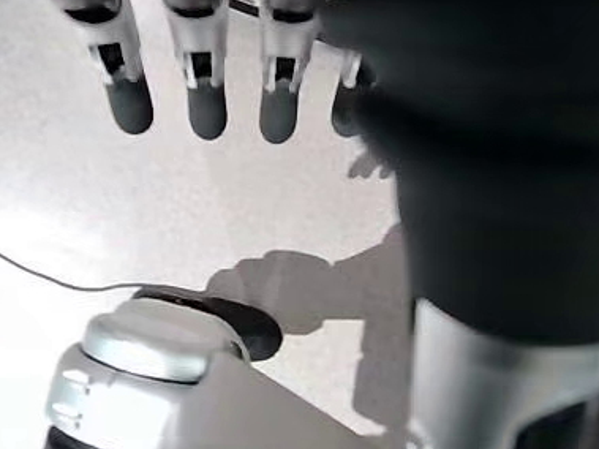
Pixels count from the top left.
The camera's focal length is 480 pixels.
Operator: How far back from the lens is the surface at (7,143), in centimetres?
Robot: 60.4 cm
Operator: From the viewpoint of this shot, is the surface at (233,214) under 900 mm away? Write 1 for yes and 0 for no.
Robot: 1
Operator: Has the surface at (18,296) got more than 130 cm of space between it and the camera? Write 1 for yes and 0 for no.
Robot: 0
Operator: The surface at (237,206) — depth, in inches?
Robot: 25.8 in
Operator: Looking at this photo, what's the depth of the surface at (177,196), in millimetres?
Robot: 639 mm
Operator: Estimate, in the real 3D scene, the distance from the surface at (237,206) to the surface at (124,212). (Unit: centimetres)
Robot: 14.9 cm
